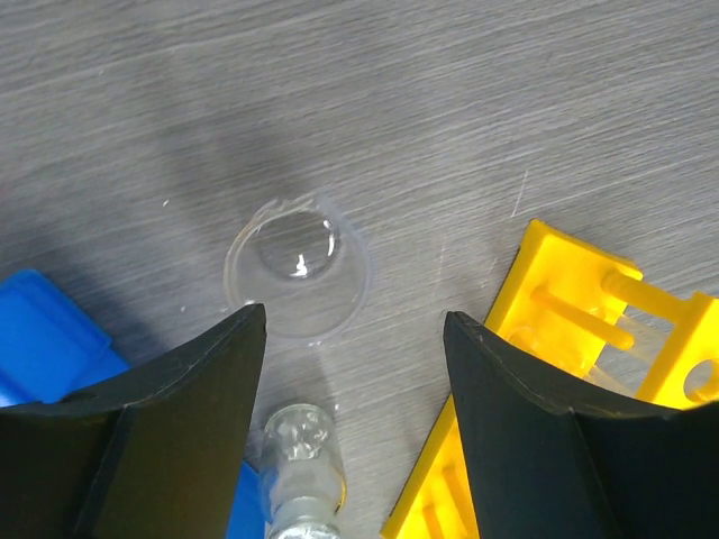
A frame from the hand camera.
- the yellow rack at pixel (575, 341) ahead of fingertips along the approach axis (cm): 6
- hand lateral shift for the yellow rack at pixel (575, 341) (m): right 0.13
